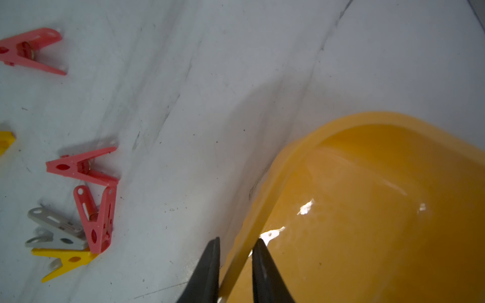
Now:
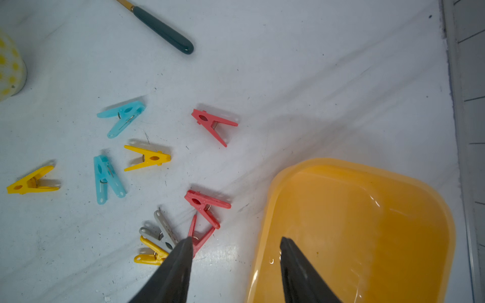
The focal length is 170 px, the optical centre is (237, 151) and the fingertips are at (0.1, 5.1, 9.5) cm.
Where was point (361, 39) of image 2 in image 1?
out of view
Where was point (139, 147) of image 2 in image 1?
out of view
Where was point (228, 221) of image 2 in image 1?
[129, 171]
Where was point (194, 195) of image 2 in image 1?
[58, 161]
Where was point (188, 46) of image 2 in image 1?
out of view
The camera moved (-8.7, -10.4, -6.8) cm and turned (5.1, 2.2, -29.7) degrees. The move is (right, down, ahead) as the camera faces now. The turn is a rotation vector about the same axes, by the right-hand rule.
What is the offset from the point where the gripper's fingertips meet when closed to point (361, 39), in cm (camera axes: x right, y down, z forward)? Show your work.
Same point in image 1: out of view, so can't triangulate
Estimated depth ≈ 21.0 cm
Right of the camera ≈ 15.4 cm
Down from the camera ≈ -12.9 cm
From the fingertips = (right, down, depth) - fingertips = (15.4, -12.9, 21.0) - (0.1, 5.1, 9.5) = (15.3, -18.0, 11.5) cm
Between the fingers? no
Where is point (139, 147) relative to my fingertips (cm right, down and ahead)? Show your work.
Same point in image 1: out of view, so can't triangulate
Estimated depth ≈ 20.7 cm
Right of the camera = (x - centre x) × depth / focal length = (139 - 237) × 20.7 / 170 = -11.9 cm
Down from the camera = (y - centre y) × depth / focal length = (147 - 151) × 20.7 / 170 = -0.5 cm
From the fingertips = (right, down, depth) - fingertips = (-11.9, -0.5, 20.7) - (0.1, 5.1, 9.5) = (-12.0, -5.6, 11.2) cm
Between the fingers? no
